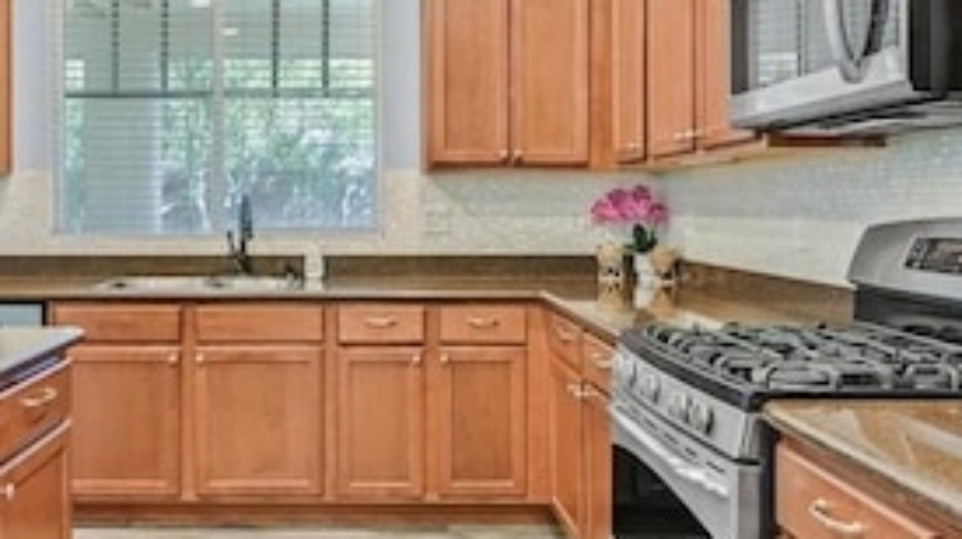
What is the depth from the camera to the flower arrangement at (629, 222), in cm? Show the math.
Edges: (589, 214), (670, 214)
True size parallel to the image plane ≈ 31.4 cm
Apparent size = 670 - 589 = 81 px
Focal length ≈ 1070 px
Distance from the camera = focal length × true size / apparent size = 1070 × 31.4 / 81 = 414.8 cm
